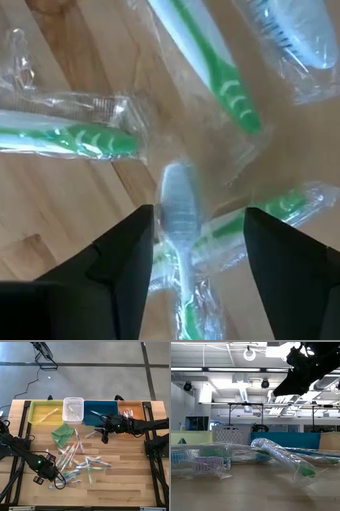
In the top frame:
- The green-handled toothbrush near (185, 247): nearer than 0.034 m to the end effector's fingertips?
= Yes.
